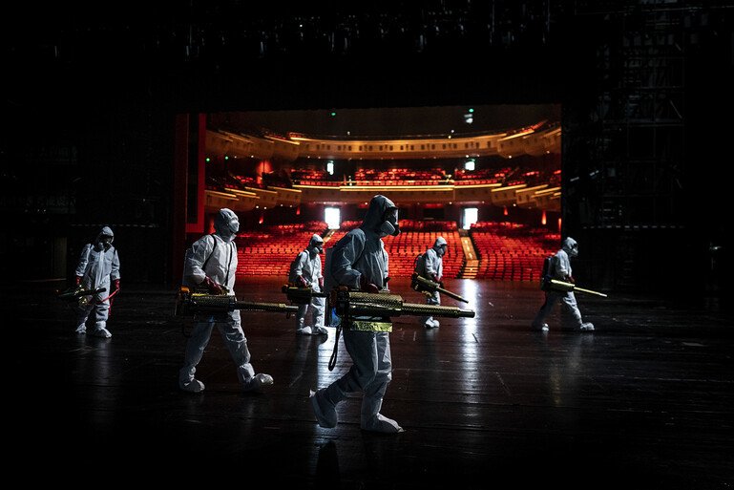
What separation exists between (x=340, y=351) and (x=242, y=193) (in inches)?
1043

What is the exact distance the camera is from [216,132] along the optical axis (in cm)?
2922

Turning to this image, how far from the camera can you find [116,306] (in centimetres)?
1096

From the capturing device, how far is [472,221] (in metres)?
39.7

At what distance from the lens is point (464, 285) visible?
18812 millimetres

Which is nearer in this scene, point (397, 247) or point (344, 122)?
point (397, 247)

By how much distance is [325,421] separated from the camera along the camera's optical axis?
3418 millimetres

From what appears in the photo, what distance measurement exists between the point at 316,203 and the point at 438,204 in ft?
31.7

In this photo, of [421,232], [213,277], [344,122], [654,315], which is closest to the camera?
[213,277]

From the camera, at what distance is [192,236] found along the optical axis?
21812 millimetres

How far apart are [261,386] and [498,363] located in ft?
8.91

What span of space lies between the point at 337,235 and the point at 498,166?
14.6 metres

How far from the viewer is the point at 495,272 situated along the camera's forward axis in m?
23.2

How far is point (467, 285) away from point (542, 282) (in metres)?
11.0

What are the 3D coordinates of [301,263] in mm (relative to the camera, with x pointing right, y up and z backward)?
(-1028, -283, -7926)

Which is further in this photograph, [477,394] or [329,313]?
[477,394]

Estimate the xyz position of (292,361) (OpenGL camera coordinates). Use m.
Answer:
(-0.84, -1.31, -5.73)

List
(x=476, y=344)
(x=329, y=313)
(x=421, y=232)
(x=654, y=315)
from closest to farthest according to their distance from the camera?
(x=329, y=313) → (x=476, y=344) → (x=654, y=315) → (x=421, y=232)

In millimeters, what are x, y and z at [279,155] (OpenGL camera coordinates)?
(-6453, 6593, -37312)

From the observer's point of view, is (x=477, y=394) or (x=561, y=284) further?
(x=561, y=284)

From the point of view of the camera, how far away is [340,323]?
3.28 m

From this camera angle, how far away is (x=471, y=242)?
31.1 metres

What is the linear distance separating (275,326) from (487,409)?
516 centimetres
